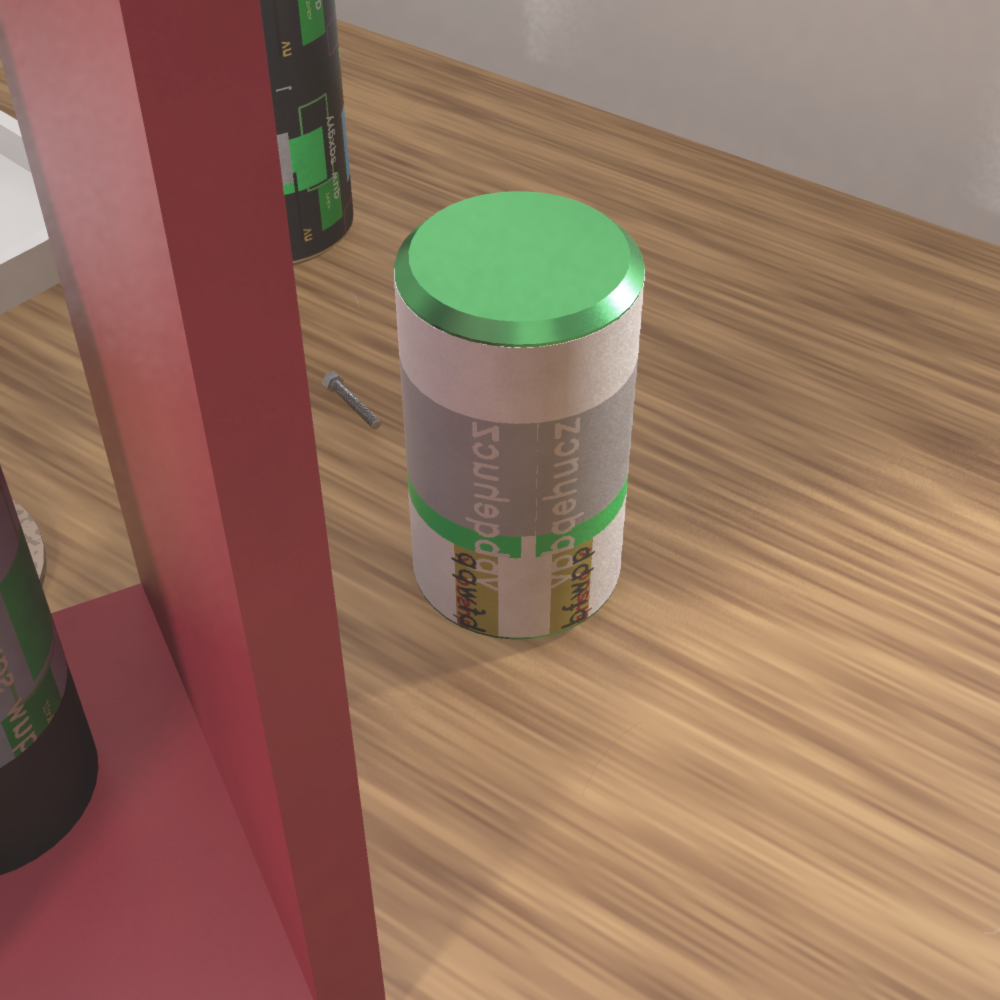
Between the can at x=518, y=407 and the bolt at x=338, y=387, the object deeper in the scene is the bolt.
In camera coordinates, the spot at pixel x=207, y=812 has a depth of 15.0 inches.
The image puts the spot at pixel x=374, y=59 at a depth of 27.5 inches.
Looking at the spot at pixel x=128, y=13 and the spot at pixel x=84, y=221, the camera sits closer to the spot at pixel x=128, y=13.
